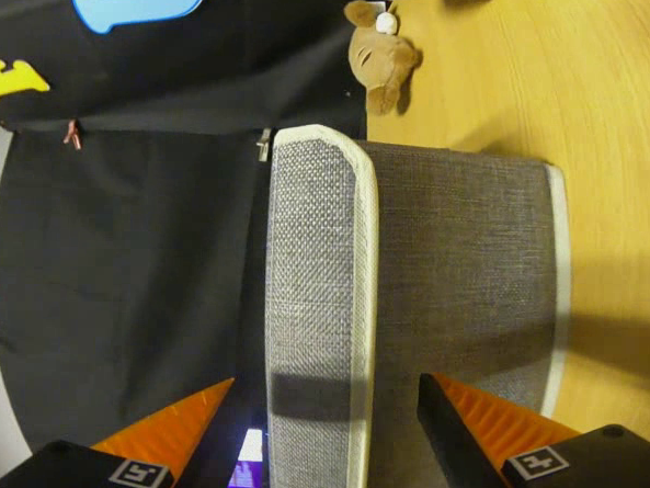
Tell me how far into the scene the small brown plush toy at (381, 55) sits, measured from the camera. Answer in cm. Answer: 41.0 cm.
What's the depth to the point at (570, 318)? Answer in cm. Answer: 18.5 cm.
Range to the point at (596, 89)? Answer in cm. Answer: 14.8 cm.
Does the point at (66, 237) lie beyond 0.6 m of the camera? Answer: Yep.
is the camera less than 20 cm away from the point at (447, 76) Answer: Nope.
